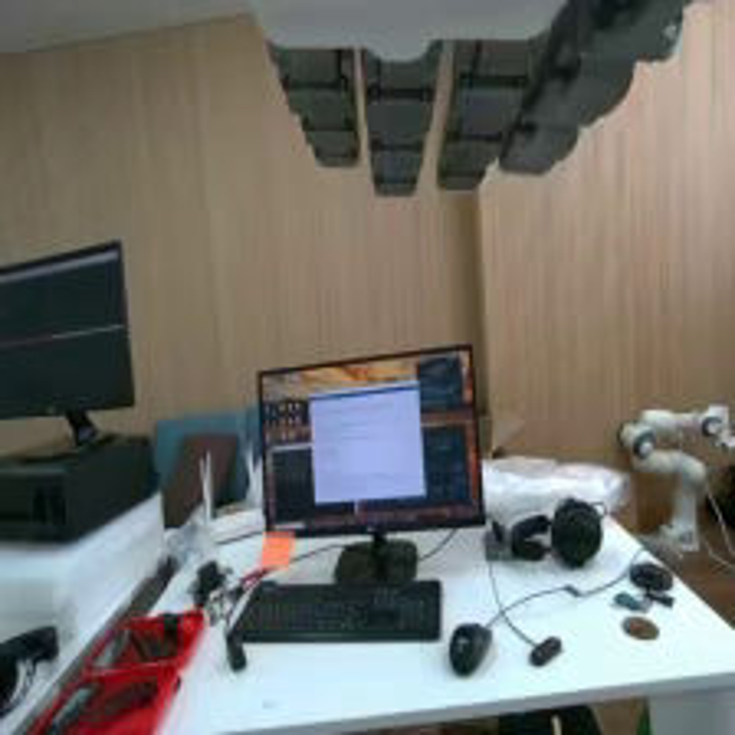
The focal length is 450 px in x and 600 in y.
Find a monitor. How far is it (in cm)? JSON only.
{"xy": [369, 441], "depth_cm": 105.8}
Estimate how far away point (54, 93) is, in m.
2.519
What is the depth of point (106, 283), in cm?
110.3
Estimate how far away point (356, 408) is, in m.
1.066
